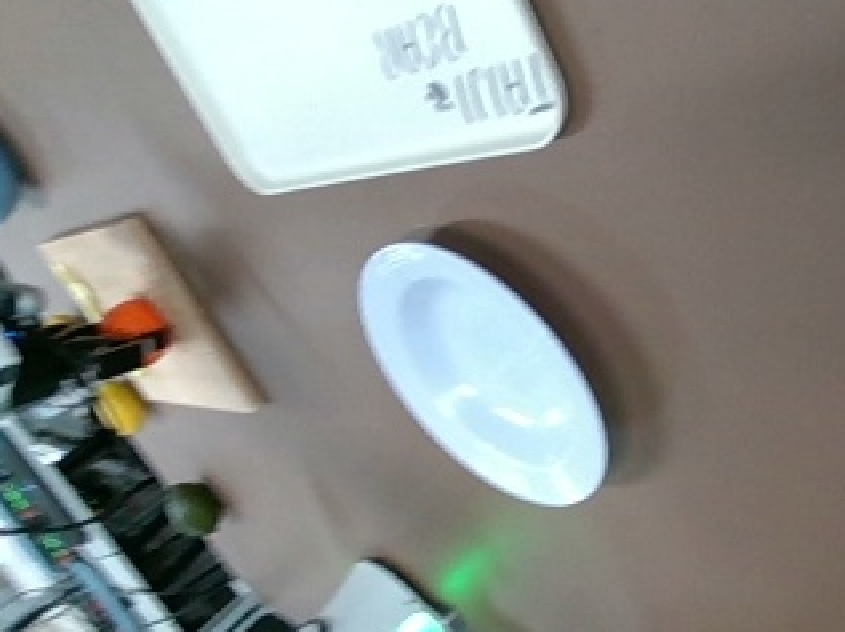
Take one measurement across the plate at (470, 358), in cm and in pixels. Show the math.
Actual span ≈ 21.8 cm
Opposite edges: (369, 260), (595, 486)
Apparent span = sqrt((595 - 369)^2 + (486 - 260)^2) = 320 px
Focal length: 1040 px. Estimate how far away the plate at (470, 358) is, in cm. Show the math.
Depth = focal length * actual span / apparent span = 1040 * 21.8 / 320 = 70.8 cm
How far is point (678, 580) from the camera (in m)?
0.763
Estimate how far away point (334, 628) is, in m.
1.139
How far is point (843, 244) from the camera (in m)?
0.478
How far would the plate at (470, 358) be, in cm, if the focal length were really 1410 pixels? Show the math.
Depth = focal length * actual span / apparent span = 1410 * 21.8 / 320 = 96.1 cm
